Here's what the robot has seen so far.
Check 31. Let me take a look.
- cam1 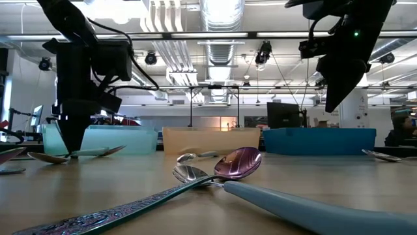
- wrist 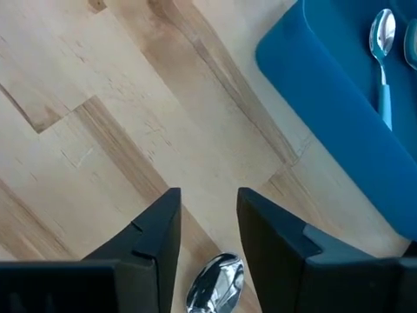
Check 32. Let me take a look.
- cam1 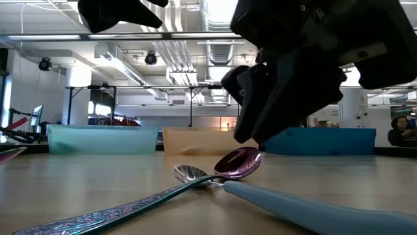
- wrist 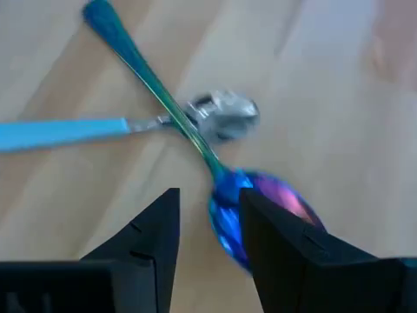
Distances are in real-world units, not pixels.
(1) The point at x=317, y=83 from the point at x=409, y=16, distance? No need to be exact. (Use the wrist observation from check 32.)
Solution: 9cm
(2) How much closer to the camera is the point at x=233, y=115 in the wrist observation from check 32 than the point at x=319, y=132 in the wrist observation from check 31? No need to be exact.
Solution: 9cm
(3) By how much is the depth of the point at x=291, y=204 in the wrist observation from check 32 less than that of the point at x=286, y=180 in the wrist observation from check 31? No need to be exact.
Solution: 11cm
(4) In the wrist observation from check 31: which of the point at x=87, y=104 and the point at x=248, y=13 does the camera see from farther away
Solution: the point at x=248, y=13
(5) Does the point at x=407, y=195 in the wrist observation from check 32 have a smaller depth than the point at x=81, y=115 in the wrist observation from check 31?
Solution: yes
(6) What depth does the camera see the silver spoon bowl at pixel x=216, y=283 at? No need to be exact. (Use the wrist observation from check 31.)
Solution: 19cm
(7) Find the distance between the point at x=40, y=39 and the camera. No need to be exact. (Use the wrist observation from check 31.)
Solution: 17cm
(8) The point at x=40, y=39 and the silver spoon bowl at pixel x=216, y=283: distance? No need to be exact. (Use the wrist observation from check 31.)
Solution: 20cm
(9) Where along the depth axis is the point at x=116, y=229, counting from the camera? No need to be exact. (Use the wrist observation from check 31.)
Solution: 18cm
